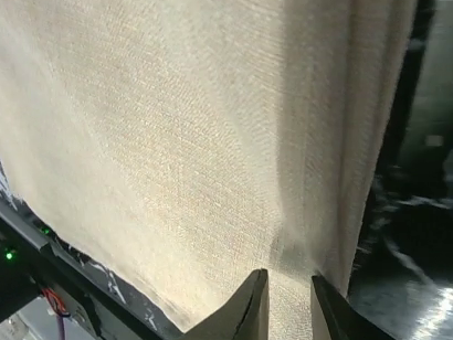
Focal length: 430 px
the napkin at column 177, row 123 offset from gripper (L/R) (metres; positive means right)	-0.038
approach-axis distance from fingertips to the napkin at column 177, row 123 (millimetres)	45
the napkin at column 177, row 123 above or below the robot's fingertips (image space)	above
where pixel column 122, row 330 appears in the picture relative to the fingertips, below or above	below
